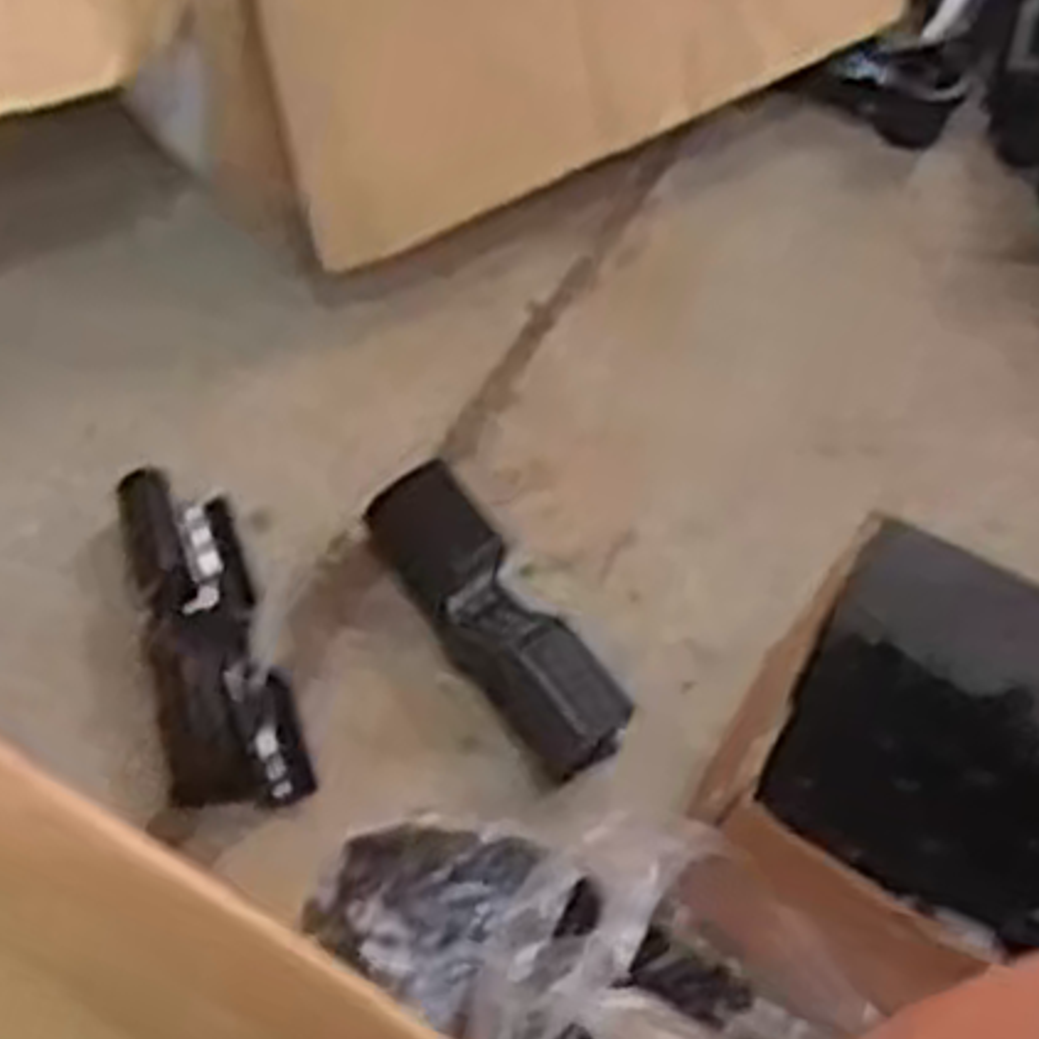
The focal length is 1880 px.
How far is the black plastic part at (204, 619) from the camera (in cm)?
70.5
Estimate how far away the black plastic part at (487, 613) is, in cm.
69.9
